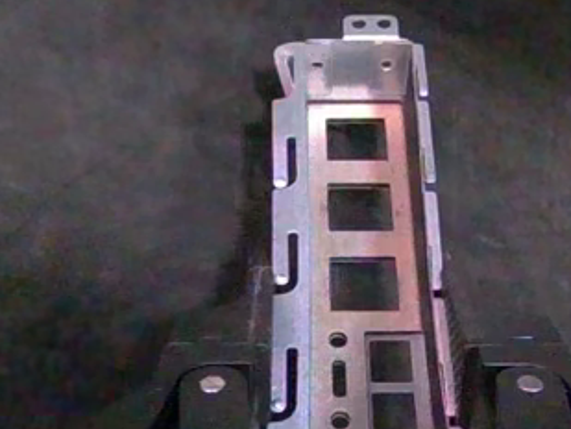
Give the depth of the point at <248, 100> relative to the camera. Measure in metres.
0.201
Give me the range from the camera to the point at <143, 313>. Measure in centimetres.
16.1
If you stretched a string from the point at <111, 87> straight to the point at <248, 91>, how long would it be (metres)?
0.036
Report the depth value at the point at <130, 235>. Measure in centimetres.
16.7
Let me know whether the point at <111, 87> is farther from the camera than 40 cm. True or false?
False.
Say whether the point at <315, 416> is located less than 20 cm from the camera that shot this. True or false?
True.
